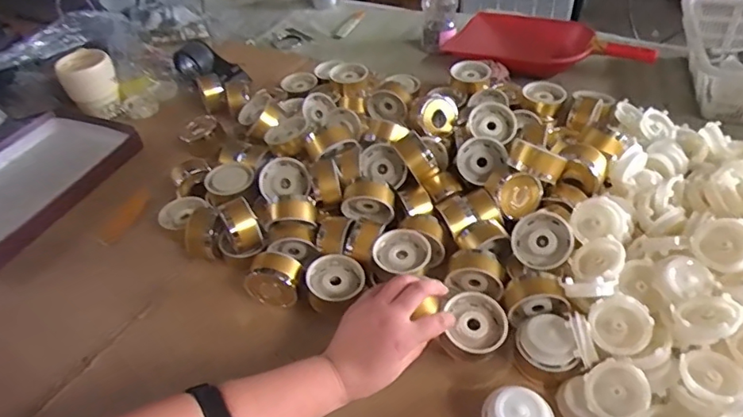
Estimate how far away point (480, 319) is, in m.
0.55
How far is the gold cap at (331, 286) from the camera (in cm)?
63.7
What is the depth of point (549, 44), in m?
0.99
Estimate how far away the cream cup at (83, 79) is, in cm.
100.5
